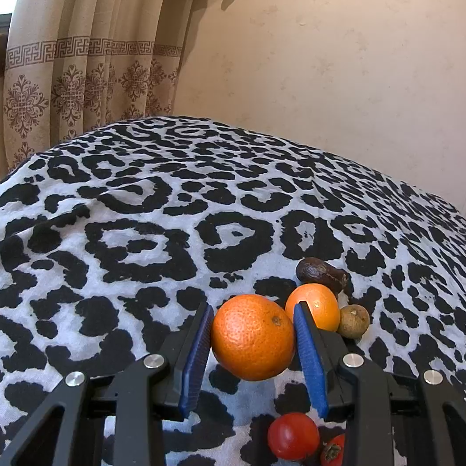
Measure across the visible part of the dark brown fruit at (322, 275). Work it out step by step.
Physical size: about 4.1 cm
Endpoints: (297, 265), (346, 284)
Size in pixels = sqrt((346 - 297)^2 + (284 - 265)^2) = 53 px
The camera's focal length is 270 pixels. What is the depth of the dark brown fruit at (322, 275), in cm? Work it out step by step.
Distance = focal length * physical size / size in pixels = 270 * 4.1 / 53 = 20.9 cm
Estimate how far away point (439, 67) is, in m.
0.80
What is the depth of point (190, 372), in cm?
7.5
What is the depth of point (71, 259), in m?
0.17
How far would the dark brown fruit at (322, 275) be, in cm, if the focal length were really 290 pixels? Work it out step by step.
Distance = focal length * physical size / size in pixels = 290 * 4.1 / 53 = 22.4 cm
